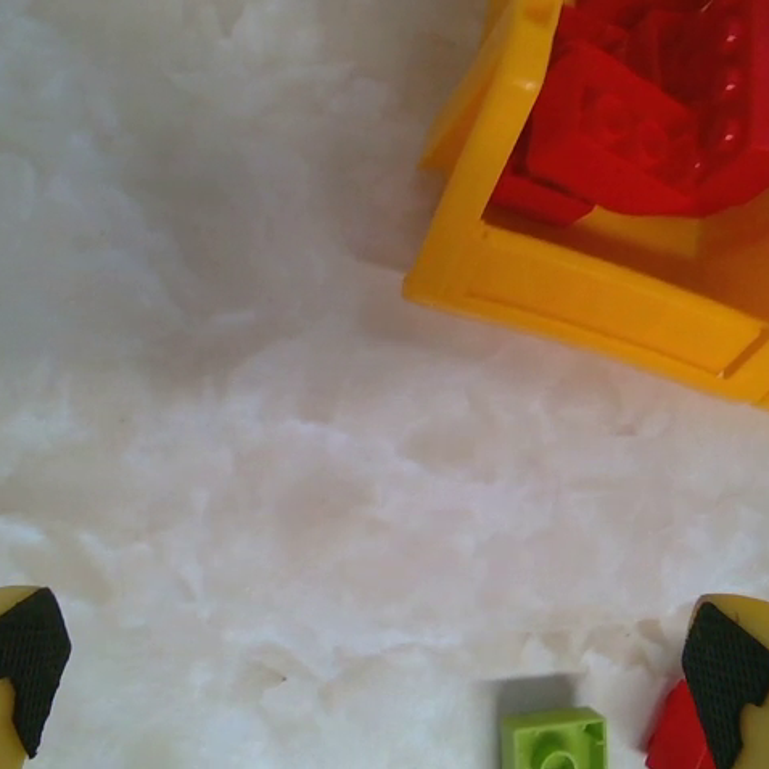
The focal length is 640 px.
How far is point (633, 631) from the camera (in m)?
0.217
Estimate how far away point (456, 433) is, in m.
0.209
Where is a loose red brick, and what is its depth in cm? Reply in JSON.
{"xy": [673, 744], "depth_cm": 20.3}
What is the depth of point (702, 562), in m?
0.226
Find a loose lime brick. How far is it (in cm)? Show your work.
Location: (552, 744)
Edge pixels: (499, 740), (607, 740)
Apparent size = 607 - 499 = 108 px
Actual size ≈ 3.4 cm
Depth = focal length * actual size / apparent size = 640 * 3.4 / 108 = 20.1 cm
